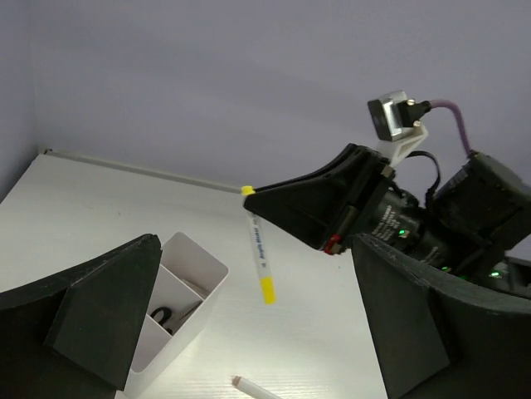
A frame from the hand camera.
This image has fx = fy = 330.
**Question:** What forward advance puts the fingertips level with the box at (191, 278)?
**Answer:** 12.9 cm.

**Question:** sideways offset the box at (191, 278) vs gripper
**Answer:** 10.3 cm to the left.

